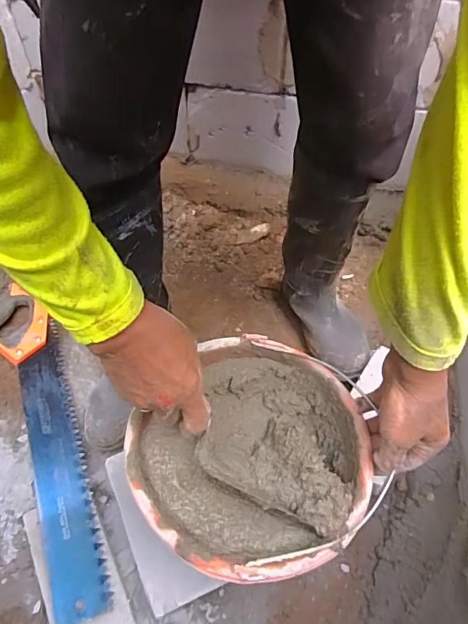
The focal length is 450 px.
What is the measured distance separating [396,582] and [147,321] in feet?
1.669

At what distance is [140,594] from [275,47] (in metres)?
0.856

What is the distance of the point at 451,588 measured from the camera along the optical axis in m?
0.568

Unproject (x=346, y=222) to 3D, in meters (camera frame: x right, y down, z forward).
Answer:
(0.153, -0.123, 0.626)

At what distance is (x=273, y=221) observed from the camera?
978 mm

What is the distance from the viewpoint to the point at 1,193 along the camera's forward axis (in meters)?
0.267

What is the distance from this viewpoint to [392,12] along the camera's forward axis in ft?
1.284

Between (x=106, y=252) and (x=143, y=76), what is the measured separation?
189mm

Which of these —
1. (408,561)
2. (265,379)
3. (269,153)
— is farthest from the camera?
(269,153)

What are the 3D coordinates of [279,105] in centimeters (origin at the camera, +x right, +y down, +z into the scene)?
(8.2, -38.1, 83.7)

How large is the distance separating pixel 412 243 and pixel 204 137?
720 millimetres

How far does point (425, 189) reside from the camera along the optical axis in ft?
0.991

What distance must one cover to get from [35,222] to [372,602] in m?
0.627

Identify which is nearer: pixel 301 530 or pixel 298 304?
pixel 301 530

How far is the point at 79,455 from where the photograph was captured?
2.148ft

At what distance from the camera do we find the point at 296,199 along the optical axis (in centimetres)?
65.1

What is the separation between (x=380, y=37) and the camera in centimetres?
40.4

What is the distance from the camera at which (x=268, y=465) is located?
0.460 m

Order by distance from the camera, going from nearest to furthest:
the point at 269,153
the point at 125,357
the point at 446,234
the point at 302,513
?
the point at 446,234 < the point at 125,357 < the point at 302,513 < the point at 269,153

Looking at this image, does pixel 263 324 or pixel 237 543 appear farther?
pixel 263 324

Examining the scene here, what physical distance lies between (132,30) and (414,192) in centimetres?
27.6

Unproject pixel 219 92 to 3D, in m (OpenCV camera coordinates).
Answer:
(-0.029, -0.412, 0.847)

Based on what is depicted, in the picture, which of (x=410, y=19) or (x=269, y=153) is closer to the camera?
(x=410, y=19)
